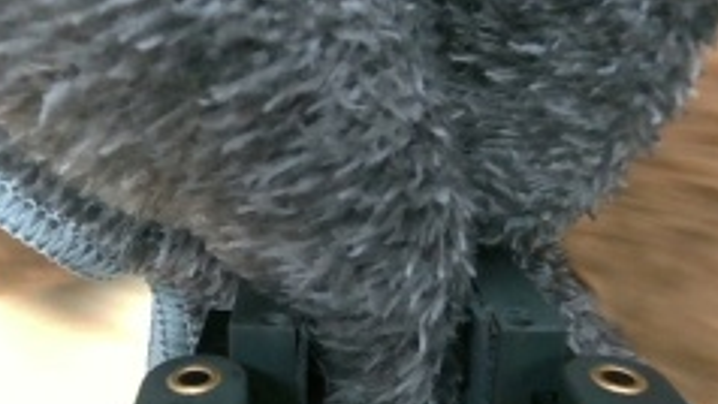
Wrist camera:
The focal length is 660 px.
direct distance the point at x=523, y=25–the grey fuzzy cloth at x=381, y=173:
25 mm.
depth of the point at x=55, y=125:
66 mm.
the point at x=306, y=94 to the point at x=92, y=351 dist:
144 mm.
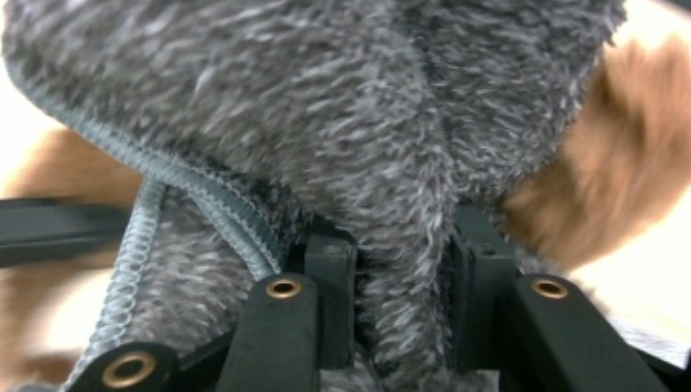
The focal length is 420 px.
direct distance the grey knitted cloth at x=353, y=111–the point at x=514, y=35:
33 mm.
depth of the grey knitted cloth at x=353, y=111:
70 mm.
the point at x=507, y=326 to the point at x=448, y=337 dist:
15 mm.
